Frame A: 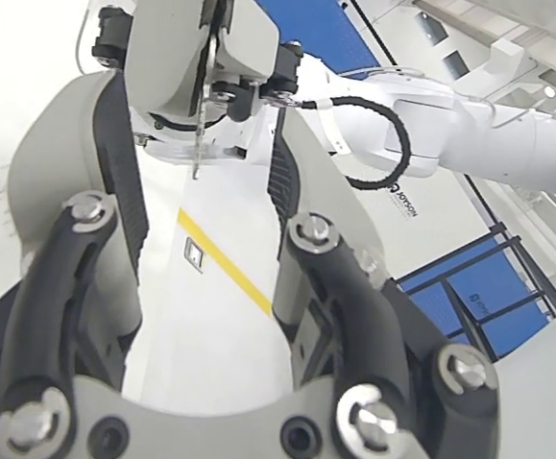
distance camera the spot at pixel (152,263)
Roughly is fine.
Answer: Approximately 50 cm.
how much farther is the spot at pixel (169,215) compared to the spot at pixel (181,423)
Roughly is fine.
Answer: Approximately 51 cm.
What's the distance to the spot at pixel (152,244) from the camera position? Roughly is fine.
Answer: Approximately 52 cm.
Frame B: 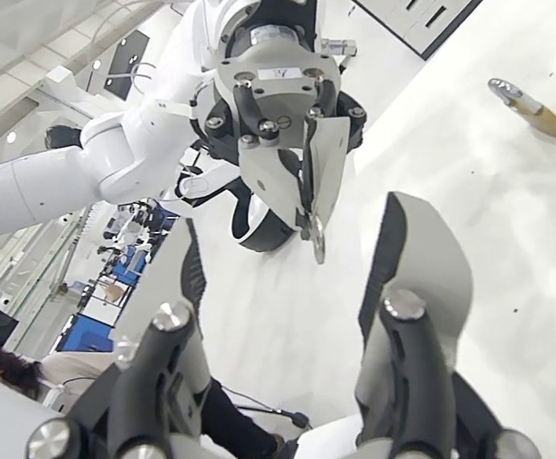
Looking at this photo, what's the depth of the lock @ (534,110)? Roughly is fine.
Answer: Approximately 25 cm.
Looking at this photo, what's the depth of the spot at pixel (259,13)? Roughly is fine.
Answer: Approximately 23 cm.
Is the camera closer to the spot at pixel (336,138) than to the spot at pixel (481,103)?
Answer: Yep.
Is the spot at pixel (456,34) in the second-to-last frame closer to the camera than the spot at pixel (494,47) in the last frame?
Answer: Nope.
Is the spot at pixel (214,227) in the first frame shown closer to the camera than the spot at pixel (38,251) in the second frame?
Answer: Yep.
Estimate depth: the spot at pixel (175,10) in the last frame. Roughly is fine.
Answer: Approximately 594 cm.
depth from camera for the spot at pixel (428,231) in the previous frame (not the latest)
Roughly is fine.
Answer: Approximately 442 cm.
